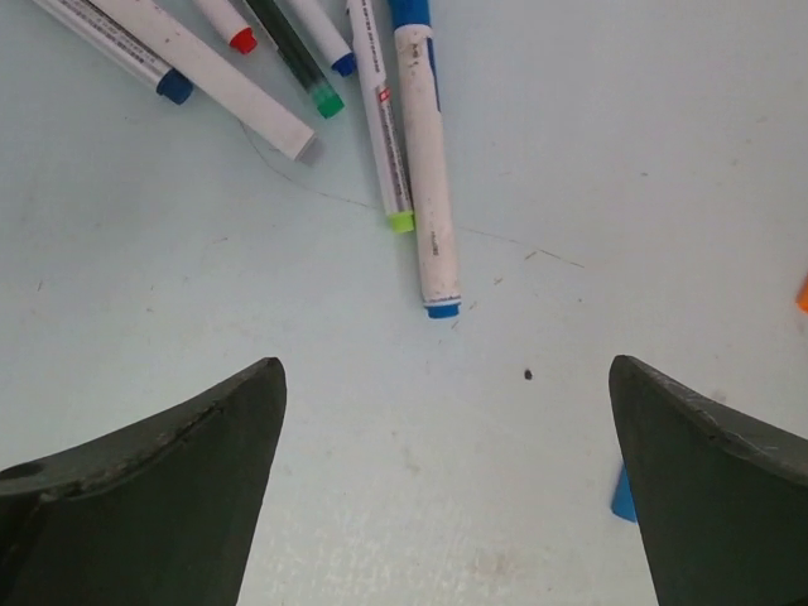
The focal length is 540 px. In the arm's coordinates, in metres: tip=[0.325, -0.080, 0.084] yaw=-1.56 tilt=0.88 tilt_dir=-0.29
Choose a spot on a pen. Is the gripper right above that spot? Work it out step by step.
Pen: pixel (373, 97)
Spot straight below the gripper: (385, 337)
Error right in the image ≈ -0.007 m
Error up in the image ≈ 0.093 m
Image right, in the arm's axes = (cos(yaw), sin(yaw)) = (cos(-1.56), sin(-1.56)) = (0.011, -1.000)
Image up, in the arm's axes = (-sin(yaw), cos(yaw)) = (1.000, 0.011)
Move = error right × image right + error up × image up = -0.007 × (0.011, -1.000) + 0.093 × (1.000, 0.011) = (0.093, 0.008) m
Goal = tip + move = (0.325, -0.080) + (0.093, 0.008) = (0.418, -0.072) m
Distance to move = √(0.093² + 0.008²) = 0.093 m
Lined up (within 0.02 m)? 0.093 ≥ 0.02, so no
